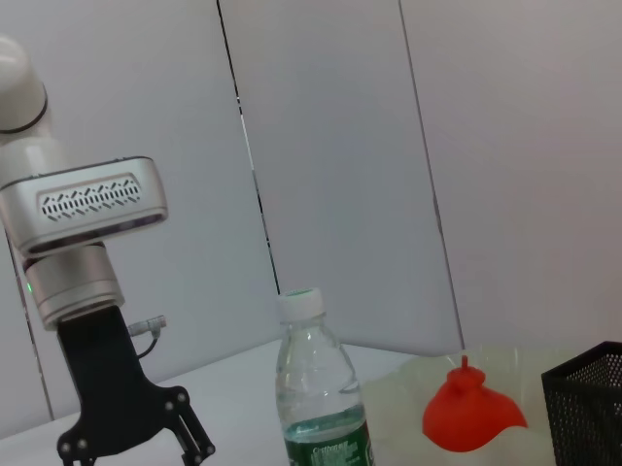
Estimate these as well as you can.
Measured from the camera, the pen holder at (x=590, y=407) is 331 mm away.
In the real scene, the bottle at (x=317, y=392) and the pen holder at (x=590, y=407) are separated by 163 mm, point to point.
The distance between the lens and the bottle at (x=317, y=392) is 390 mm.
The distance from the camera to the spot at (x=556, y=307) is 624 mm.
